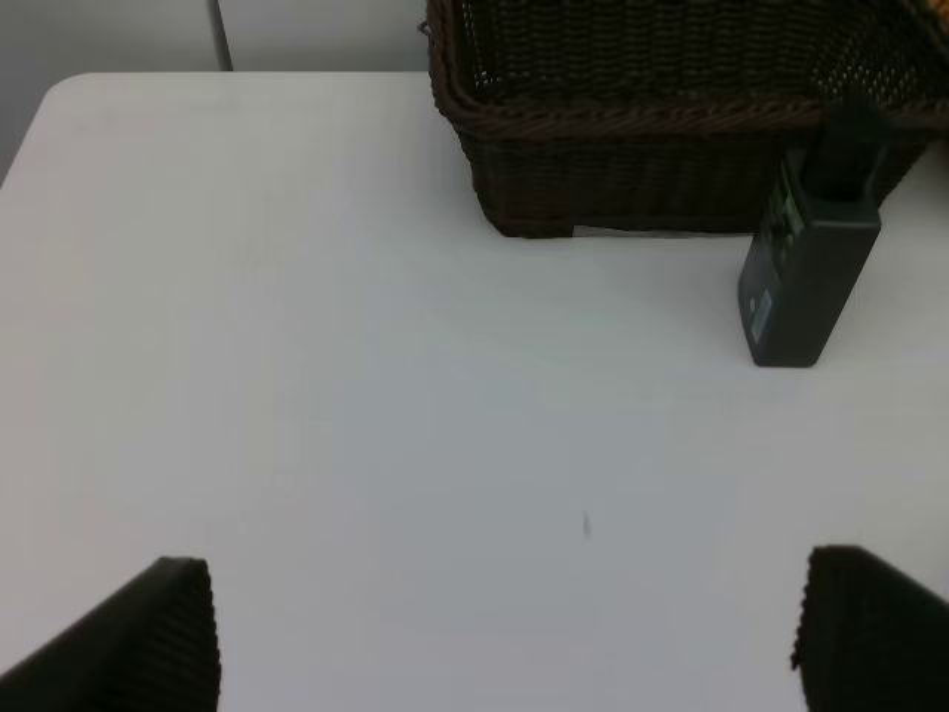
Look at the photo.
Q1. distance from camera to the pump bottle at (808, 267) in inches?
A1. 16.5 in

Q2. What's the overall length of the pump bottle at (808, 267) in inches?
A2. 5.6 in

